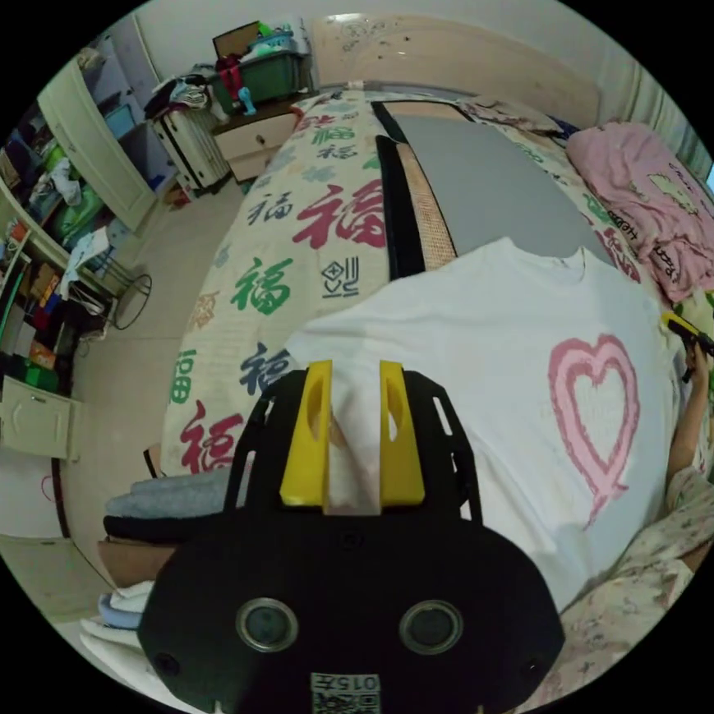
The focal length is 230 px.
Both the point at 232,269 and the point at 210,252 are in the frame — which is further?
the point at 210,252

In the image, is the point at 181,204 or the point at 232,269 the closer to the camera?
the point at 232,269

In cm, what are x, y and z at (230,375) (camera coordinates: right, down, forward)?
(-18.4, 2.7, 30.6)

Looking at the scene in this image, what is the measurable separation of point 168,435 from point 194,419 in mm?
71

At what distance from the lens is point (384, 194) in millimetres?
384

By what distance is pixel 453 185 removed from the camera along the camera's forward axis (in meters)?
0.412

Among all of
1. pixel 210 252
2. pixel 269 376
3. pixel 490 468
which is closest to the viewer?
pixel 490 468

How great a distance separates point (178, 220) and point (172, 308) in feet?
3.163

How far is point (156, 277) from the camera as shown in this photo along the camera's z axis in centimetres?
112.5

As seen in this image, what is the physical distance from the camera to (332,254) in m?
0.355

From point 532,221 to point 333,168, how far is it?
0.490 m

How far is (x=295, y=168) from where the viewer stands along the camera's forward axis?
501 millimetres

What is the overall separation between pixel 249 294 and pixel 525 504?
19.86 inches

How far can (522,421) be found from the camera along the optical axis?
236 millimetres

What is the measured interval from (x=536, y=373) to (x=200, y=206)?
85.24 inches

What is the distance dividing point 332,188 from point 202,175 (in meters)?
1.612

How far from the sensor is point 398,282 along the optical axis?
309mm

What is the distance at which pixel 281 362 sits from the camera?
0.305 metres

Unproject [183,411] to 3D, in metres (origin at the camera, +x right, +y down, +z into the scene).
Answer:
(-0.272, 0.084, 0.295)

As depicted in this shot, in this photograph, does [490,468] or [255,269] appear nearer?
[490,468]

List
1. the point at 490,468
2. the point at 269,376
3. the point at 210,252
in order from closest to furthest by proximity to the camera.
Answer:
the point at 490,468, the point at 269,376, the point at 210,252

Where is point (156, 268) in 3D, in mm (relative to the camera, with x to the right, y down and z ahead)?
(-1385, -617, 1159)

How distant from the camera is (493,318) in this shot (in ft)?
0.935
